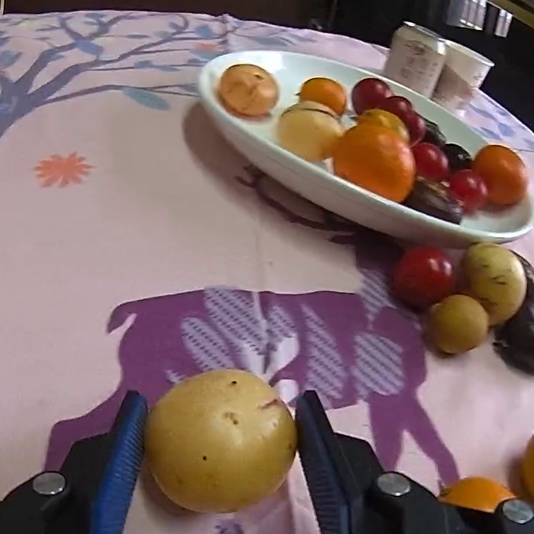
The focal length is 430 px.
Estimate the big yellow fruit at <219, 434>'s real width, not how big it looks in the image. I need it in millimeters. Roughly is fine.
A grasp on the big yellow fruit at <219, 434> requires a jaw opening of about 40 millimeters.
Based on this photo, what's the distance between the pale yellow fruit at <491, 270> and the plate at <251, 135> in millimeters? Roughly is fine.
Between the pale yellow fruit at <491, 270> and the plate at <251, 135>, the distance is 135 millimeters.
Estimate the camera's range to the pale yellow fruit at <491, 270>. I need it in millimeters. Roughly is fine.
The pale yellow fruit at <491, 270> has a depth from the camera of 174 millimeters.
